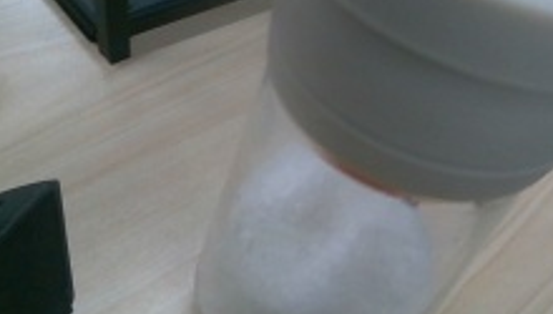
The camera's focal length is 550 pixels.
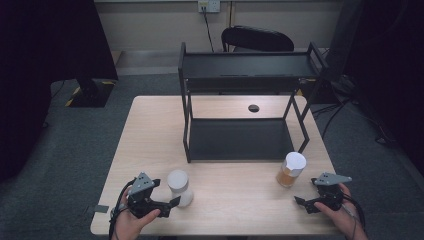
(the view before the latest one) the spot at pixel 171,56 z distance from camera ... 248 mm
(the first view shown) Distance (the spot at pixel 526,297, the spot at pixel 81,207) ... 171 mm
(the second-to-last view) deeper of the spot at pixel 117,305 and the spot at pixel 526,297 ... the spot at pixel 526,297
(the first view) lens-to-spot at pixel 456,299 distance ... 205 mm
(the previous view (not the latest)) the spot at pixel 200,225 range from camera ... 200 mm
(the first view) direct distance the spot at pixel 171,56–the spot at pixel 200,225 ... 87 mm
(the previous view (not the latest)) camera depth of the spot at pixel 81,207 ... 194 mm
